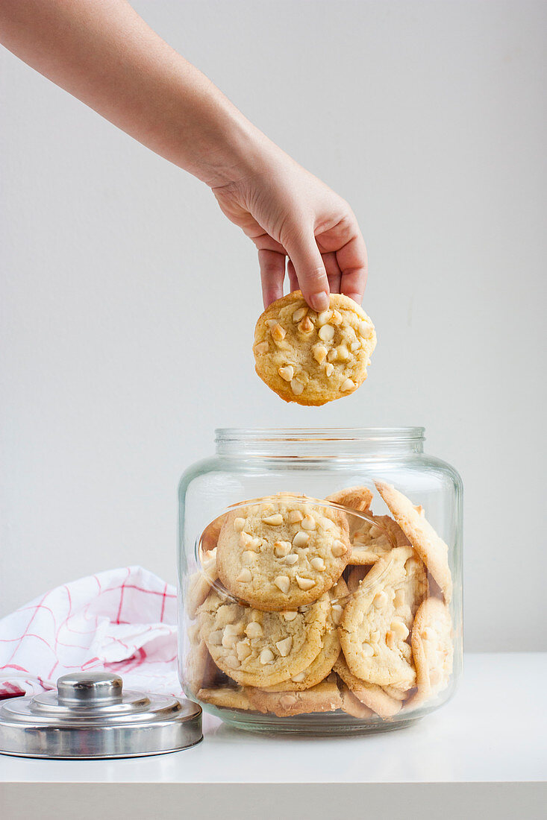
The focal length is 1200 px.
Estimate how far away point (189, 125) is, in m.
0.875
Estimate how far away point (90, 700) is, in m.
0.848
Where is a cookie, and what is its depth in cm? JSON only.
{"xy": [384, 619], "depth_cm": 84.3}
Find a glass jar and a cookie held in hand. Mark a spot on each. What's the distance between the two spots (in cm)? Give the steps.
Glass jar: pixel (321, 580), depth: about 82.9 cm
Cookie held in hand: pixel (313, 347), depth: about 90.5 cm
Offset across the image: about 16.4 cm
Depth offset = 90.5 - 82.9 = 7.6 cm
Total distance = sqrt(offset across the image^2 + depth offset^2) = sqrt(16.4^2 + 7.6^2) = 18.1 cm
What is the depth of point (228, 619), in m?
0.852
